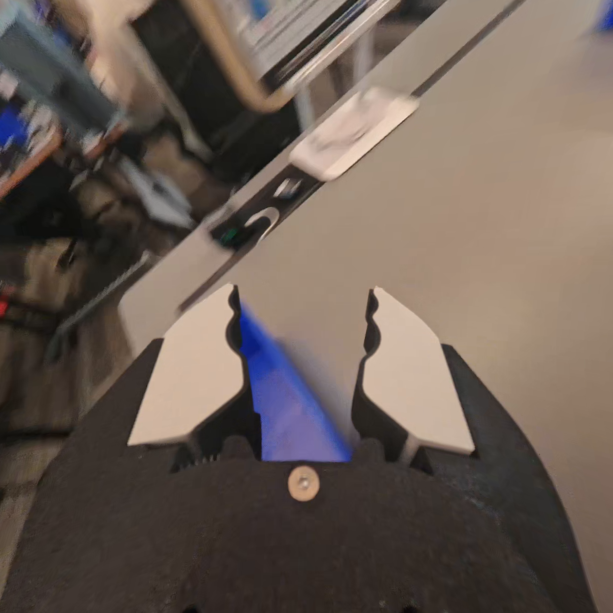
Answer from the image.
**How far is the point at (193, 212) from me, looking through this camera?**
approx. 195.4 centimeters

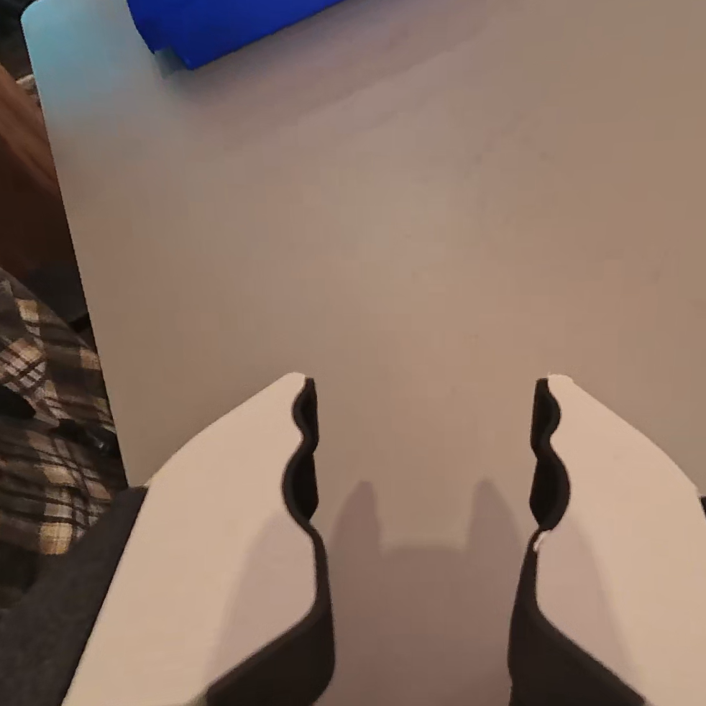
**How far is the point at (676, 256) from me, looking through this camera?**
approx. 32.8 centimeters

